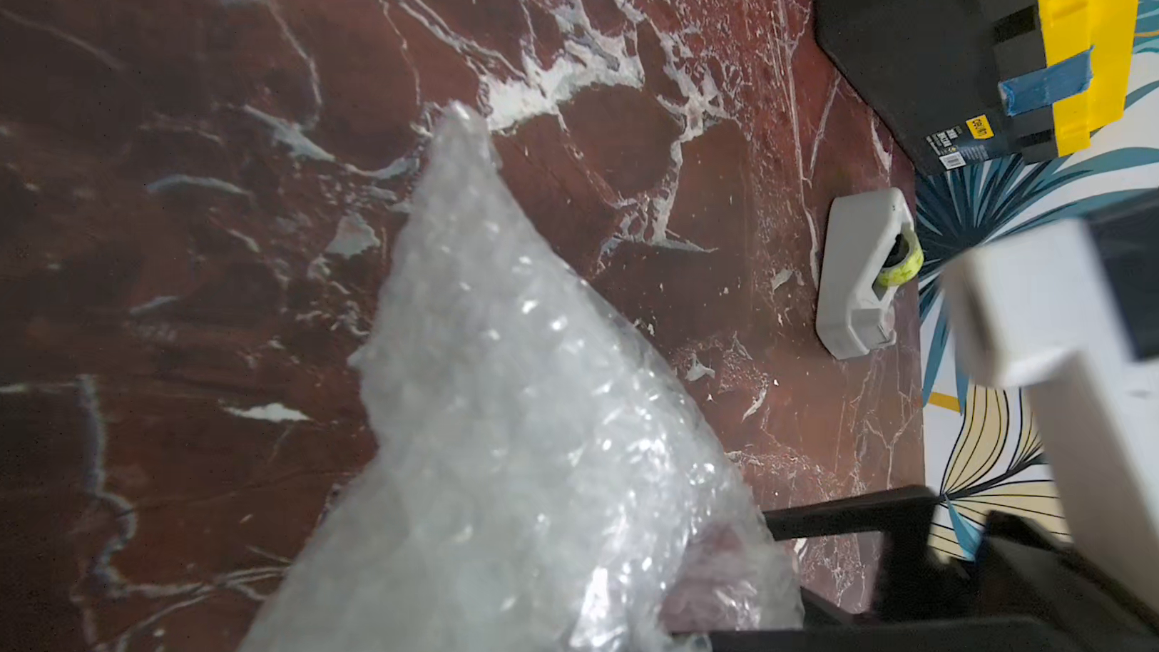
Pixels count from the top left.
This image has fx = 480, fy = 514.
> Find the true width of the grey tape dispenser located at (859,274).
65 millimetres
> How far is the grey tape dispenser located at (859,274) from where the picture was taken?
351 millimetres
